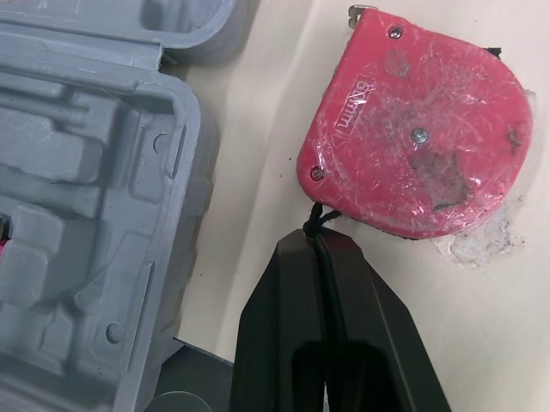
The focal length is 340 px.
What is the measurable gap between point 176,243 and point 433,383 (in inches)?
2.86

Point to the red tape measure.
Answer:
(422, 138)

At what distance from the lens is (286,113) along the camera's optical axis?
4.38 inches

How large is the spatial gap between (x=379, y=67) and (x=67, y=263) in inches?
4.57

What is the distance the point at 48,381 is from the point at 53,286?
3.4 centimetres

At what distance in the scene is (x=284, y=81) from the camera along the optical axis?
11.2cm

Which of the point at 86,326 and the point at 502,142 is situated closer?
the point at 502,142

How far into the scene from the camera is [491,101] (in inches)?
3.41

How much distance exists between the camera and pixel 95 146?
111mm

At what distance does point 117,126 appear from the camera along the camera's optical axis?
11.4 centimetres

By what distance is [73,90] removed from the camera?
114mm

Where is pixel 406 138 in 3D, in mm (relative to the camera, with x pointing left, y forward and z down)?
(-35, 91, -18)

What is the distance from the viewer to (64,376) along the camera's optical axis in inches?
4.54

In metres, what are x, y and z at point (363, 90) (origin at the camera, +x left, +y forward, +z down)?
(-0.024, 0.094, -0.032)

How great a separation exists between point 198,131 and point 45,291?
0.250 ft

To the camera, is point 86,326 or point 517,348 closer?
point 517,348

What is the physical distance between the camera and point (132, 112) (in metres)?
0.117

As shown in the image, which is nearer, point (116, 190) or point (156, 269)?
point (156, 269)
